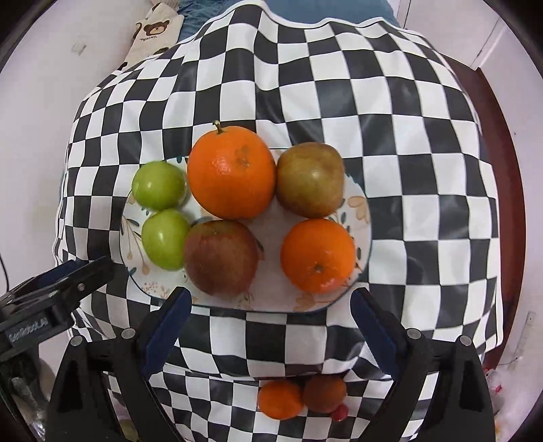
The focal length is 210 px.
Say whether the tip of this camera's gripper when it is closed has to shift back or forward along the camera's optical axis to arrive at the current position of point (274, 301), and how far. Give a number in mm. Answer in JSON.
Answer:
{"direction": "forward", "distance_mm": 51}

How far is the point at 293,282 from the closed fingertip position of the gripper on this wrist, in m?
0.035

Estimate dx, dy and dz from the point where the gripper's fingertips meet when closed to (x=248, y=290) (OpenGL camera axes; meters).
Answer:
(-0.021, -0.018, -0.056)

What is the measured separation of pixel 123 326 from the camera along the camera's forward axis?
0.191 meters

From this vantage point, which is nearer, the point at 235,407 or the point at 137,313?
the point at 137,313

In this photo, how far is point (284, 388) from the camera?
0.205m

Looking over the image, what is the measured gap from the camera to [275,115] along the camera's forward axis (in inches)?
7.35

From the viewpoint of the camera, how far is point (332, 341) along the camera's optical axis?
0.526ft

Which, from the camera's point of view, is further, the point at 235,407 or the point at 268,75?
the point at 235,407

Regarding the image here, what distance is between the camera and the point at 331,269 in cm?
14.5

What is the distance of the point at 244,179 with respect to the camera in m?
0.146

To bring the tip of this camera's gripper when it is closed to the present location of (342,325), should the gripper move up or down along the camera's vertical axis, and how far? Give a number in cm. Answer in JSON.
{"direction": "down", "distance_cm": 4.5}

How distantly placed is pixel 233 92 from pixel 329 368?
289 mm

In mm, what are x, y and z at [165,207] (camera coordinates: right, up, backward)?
(-97, 21, -174)

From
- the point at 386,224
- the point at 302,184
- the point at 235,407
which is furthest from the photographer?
the point at 235,407

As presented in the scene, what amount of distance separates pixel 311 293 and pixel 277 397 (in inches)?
6.13

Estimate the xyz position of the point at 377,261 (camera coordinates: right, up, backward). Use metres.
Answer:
(0.097, -0.029, -0.172)

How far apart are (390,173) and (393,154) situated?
1.9cm

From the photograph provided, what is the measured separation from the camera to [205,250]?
0.145m

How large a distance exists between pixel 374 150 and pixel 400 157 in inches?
1.09

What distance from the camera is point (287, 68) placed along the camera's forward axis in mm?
179

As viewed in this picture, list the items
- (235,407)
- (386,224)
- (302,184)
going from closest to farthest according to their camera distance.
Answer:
(302,184) < (386,224) < (235,407)

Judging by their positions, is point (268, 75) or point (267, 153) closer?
point (267, 153)

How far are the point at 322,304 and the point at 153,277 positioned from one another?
173 mm

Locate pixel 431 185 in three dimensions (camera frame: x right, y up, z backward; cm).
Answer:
(14.9, 4.1, -14.9)

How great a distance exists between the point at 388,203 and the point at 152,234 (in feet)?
0.701

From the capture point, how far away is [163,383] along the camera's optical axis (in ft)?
0.764
